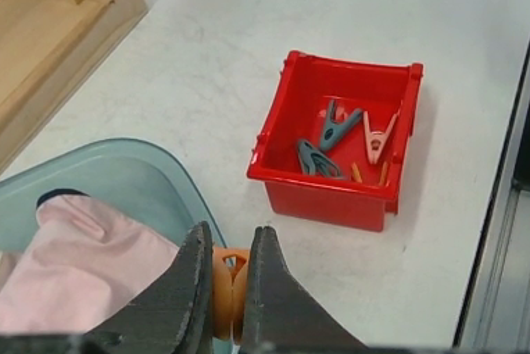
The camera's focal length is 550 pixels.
Query: The camera defines the axes x right, y down, z forward. What's the position of the orange clothespin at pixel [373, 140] relative to it in mm?
Result: (105, -32, 513)
